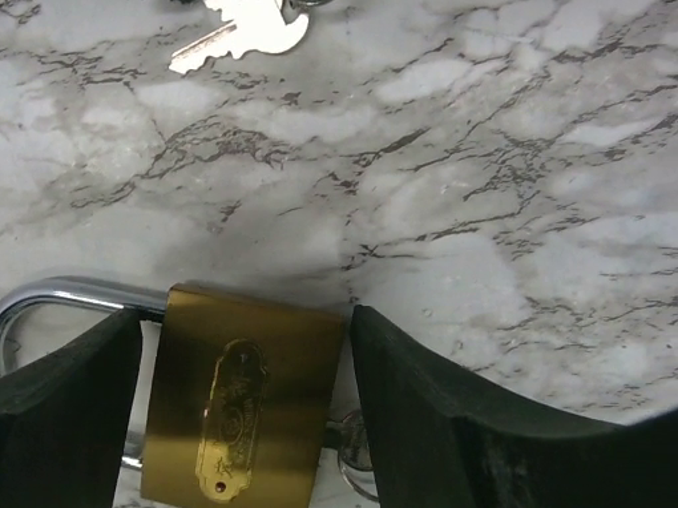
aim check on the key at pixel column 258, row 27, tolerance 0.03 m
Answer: no
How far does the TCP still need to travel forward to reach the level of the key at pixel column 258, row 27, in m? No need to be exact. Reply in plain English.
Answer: The gripper's remaining advance to be level with the key at pixel column 258, row 27 is 0.06 m.
